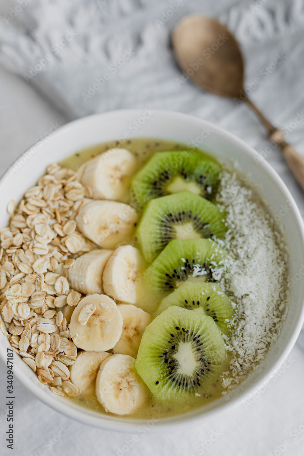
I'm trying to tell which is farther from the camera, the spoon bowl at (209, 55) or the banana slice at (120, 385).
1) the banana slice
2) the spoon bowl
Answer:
2
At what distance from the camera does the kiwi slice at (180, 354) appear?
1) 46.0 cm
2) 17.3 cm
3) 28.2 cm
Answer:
3
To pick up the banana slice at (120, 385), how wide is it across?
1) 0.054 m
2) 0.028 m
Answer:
2
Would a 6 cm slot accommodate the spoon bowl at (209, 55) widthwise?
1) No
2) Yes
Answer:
2
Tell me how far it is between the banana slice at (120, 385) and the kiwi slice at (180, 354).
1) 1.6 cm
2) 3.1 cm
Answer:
2
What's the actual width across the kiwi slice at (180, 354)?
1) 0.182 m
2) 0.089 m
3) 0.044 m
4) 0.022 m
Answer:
3
